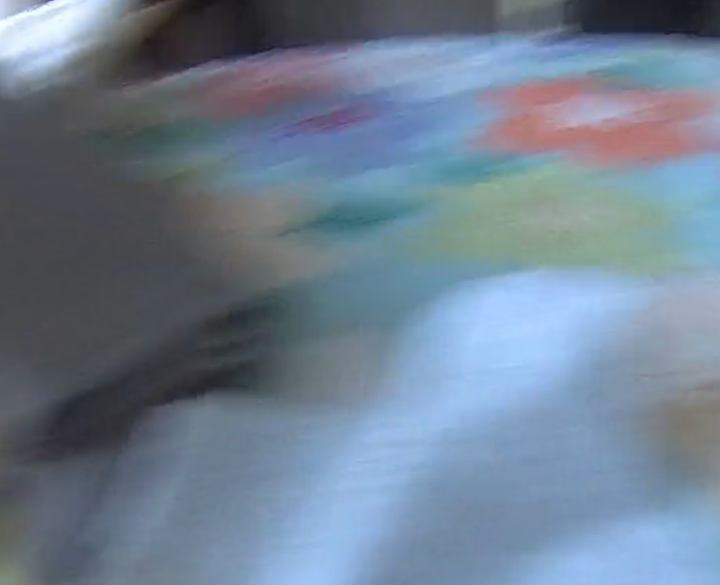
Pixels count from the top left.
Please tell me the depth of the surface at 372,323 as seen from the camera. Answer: 12.3 in
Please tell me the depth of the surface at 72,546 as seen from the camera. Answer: 8.7 in
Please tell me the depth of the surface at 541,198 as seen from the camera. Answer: 15.5 in
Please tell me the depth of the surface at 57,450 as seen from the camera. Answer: 9.2 in
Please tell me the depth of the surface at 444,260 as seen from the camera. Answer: 13.8 in
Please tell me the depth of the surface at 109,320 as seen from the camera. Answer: 9.9 in
